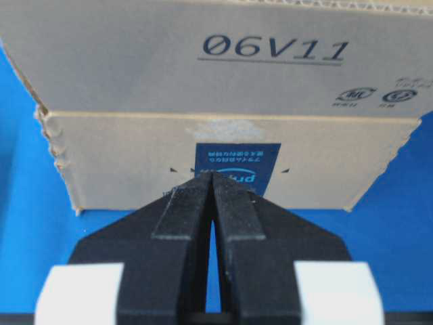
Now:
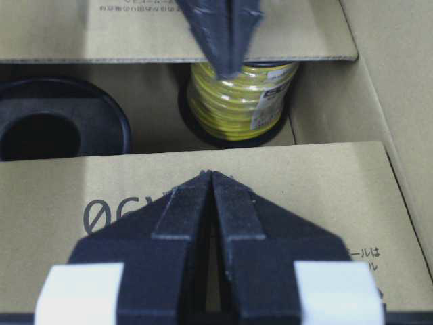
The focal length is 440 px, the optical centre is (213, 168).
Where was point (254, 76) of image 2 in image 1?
out of view
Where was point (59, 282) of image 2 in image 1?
on the gripper
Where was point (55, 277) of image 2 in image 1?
on the gripper
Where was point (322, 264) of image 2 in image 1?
on the gripper
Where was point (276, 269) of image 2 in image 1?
on the gripper
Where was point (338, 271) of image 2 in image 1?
on the gripper
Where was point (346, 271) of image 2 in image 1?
on the gripper
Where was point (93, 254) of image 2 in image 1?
on the gripper
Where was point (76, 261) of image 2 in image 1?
on the gripper
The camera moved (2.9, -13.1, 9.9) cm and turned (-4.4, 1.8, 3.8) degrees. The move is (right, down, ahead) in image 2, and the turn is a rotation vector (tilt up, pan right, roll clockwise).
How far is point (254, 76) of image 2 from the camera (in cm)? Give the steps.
Same point in image 1: out of view, so can't triangulate
Depth by eye ≈ 28.2 cm
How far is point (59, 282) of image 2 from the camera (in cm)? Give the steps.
Same point in image 1: it moves with the camera, so can't triangulate
Depth by eye ≈ 7.1 cm
